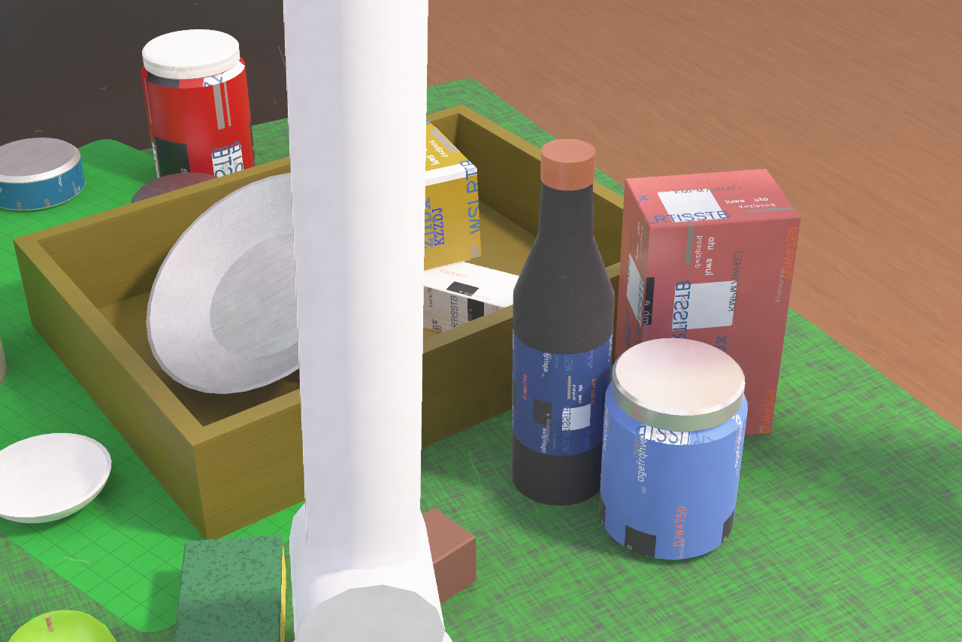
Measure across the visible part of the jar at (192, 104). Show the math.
True span ≈ 8.7 cm
Edge pixels: (147, 109), (248, 98)
Span in the image = √((248 − 147)² + (109 − 98)²) = 102 px
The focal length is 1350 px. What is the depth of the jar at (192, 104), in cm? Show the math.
Distance from the camera = focal length × true span ÷ span in the image = 1350 × 8.7 ÷ 102 = 115.1 cm
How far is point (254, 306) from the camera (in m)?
0.958
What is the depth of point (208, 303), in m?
0.975
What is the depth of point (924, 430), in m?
0.908
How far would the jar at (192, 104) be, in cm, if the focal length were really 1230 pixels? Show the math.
Distance from the camera = focal length × true span ÷ span in the image = 1230 × 8.7 ÷ 102 = 104.9 cm
